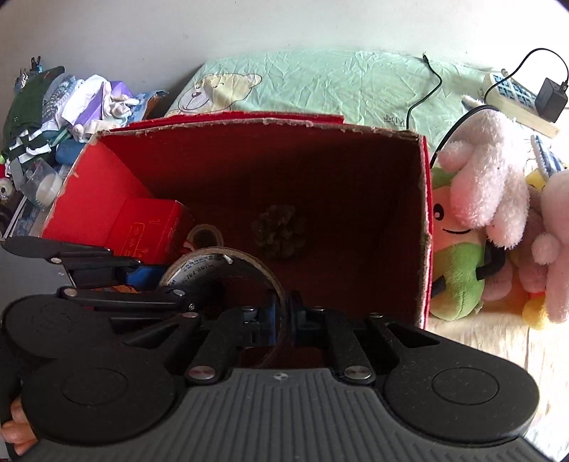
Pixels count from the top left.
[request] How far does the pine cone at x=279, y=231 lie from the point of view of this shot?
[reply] The pine cone at x=279, y=231 sits about 23.6 cm away.
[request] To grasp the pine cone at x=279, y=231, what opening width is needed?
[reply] 4.7 cm or so.
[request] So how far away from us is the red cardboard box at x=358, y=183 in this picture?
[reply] Close to 19.8 cm.
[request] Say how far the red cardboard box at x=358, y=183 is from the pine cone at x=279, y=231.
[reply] It comes to 8.2 cm.
